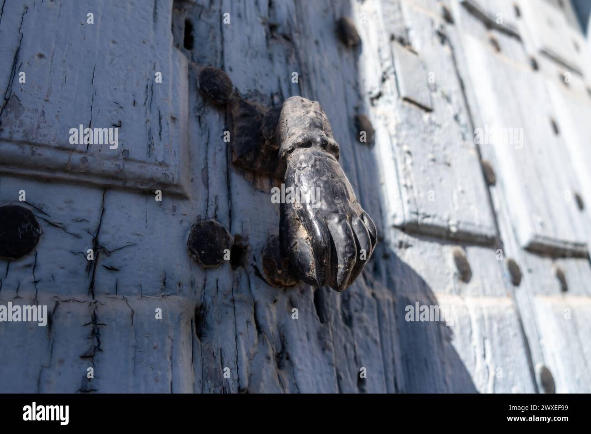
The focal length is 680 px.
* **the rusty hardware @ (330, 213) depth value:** 15.7in
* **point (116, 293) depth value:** 15.5in
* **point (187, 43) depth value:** 19.9in
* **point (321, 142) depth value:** 17.0in
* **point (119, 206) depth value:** 16.3in
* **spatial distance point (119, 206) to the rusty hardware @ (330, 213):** 5.0in
